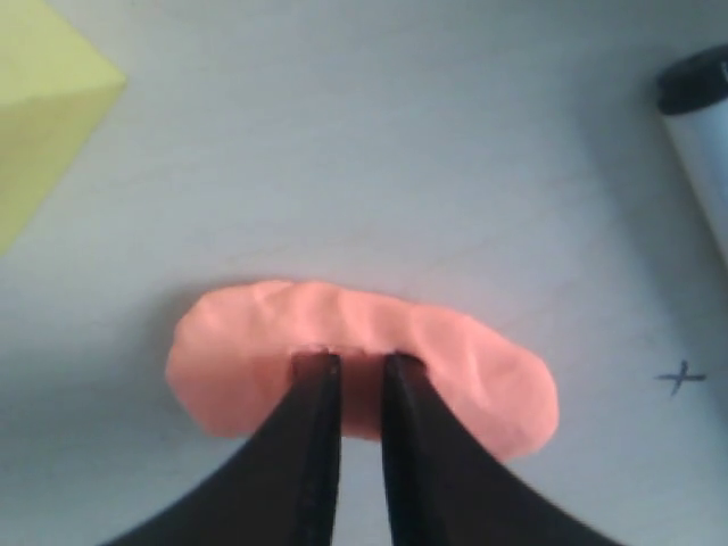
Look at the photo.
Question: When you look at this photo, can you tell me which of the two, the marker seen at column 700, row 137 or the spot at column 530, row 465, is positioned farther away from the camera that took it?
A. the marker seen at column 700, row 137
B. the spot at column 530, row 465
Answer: B.

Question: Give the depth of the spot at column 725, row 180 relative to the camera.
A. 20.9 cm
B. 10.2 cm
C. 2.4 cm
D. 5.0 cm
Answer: B.

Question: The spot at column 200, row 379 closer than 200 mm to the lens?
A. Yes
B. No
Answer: A.

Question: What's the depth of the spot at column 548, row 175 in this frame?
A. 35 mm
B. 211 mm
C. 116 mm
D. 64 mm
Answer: C.

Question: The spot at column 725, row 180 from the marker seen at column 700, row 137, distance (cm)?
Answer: 0.9 cm

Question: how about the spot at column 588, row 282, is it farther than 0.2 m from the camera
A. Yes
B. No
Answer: B.

